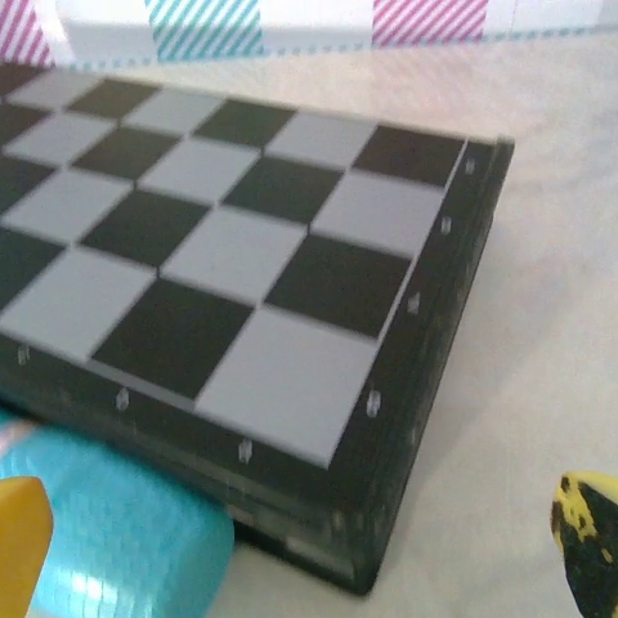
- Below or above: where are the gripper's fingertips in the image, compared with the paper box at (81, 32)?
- below
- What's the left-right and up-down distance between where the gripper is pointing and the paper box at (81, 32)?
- 0.171 m to the left / 0.095 m up
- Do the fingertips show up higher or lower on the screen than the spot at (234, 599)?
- higher
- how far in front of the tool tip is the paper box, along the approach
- 0.389 m
